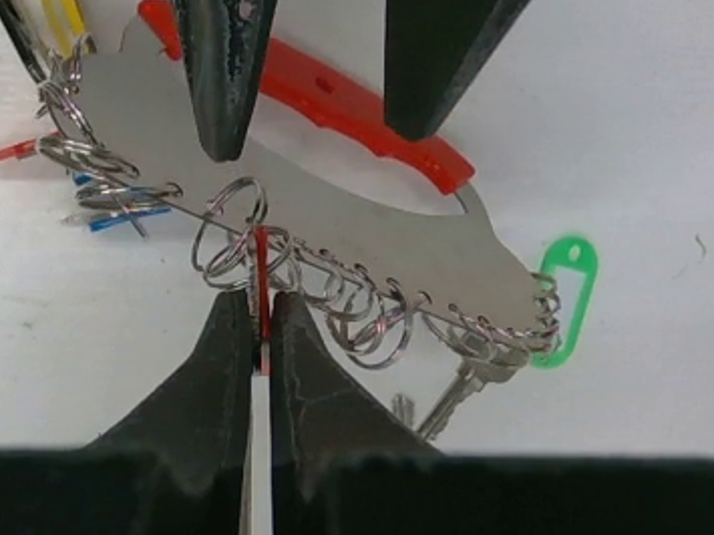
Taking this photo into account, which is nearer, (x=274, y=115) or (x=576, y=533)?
(x=576, y=533)

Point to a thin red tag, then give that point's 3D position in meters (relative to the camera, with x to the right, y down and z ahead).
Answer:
(262, 288), at (-0.017, 0.004, 0.138)

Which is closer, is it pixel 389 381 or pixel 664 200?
pixel 389 381

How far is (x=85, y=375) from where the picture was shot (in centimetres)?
24.1

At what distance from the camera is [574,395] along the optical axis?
30.4cm

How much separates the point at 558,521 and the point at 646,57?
27.7cm

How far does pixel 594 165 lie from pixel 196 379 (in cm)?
21.8

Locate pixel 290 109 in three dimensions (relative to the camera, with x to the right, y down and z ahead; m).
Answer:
(-0.021, -0.050, 0.243)

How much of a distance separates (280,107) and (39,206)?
0.079 m

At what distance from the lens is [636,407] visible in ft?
1.031

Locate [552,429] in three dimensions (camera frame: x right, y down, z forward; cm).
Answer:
(7.1, 5.9, 30.4)

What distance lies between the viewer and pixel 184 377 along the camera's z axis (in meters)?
0.099

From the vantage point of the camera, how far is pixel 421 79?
0.141m

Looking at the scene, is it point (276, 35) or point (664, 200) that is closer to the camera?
point (276, 35)

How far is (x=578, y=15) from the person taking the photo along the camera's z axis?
0.881 ft

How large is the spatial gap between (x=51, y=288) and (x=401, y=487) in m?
0.219

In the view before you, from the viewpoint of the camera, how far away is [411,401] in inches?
11.08

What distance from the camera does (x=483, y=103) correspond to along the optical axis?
0.264 m
